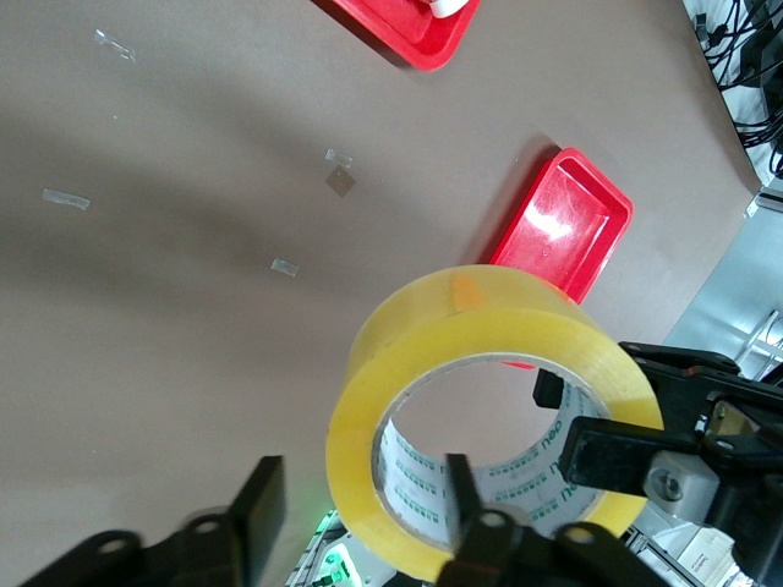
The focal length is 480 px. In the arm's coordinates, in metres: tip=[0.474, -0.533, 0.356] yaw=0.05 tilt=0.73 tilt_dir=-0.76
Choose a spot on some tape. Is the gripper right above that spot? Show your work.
Tape: pixel (460, 317)
Spot straight below the gripper: (327, 421)
Offset right in the image ~ 0.051 m
Offset up in the image ~ 0.040 m
Image right, in the arm's axes = (cos(yaw), sin(yaw)) = (cos(0.05), sin(0.05)) = (0.999, 0.050)
Image up, in the arm's axes = (-sin(yaw), cos(yaw)) = (-0.050, 0.999)
Move = offset right * image right + offset up * image up = 0.051 * (0.999, 0.050) + 0.040 * (-0.050, 0.999) = (0.049, 0.043) m
Goal = tip + move = (0.474, -0.533) + (0.049, 0.043) = (0.523, -0.490) m
Distance to move = sqrt(0.049**2 + 0.043**2) = 0.065 m
Lined up (within 0.02 m)? 0.065 >= 0.02, so no
